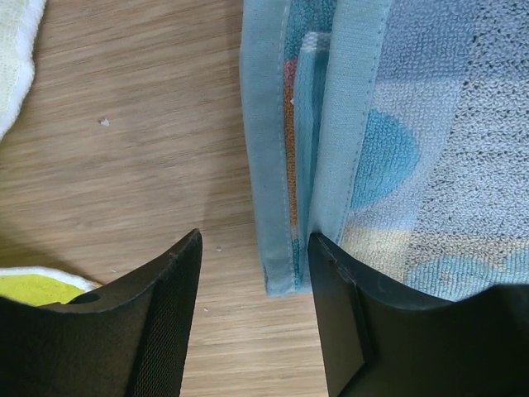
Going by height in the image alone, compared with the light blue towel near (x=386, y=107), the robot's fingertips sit lower.
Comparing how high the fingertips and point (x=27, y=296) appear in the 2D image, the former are higher.
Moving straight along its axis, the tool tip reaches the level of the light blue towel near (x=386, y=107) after 0.8 inches.
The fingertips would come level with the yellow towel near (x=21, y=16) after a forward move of 1.7 inches.
